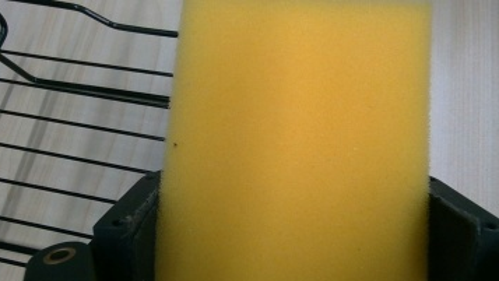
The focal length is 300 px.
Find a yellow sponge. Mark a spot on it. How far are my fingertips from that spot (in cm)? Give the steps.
Where the fingertips would meet: pixel (284, 188), depth ≈ 11.4 cm
Yellow sponge: pixel (290, 256), depth ≈ 7.0 cm
Ahead = object depth − fingertip depth = 7.0 − 11.4 = -4.4 cm
Right of the fingertips ≈ -0.2 cm
Down from the fingertips ≈ 1.3 cm
Straight-line distance = √(ahead² + right² + down²) = √((-4.4)² + (-0.2)² + 1.3²) = 4.6 cm
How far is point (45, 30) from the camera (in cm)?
20.5
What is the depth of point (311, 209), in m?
0.07
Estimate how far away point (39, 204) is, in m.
0.18
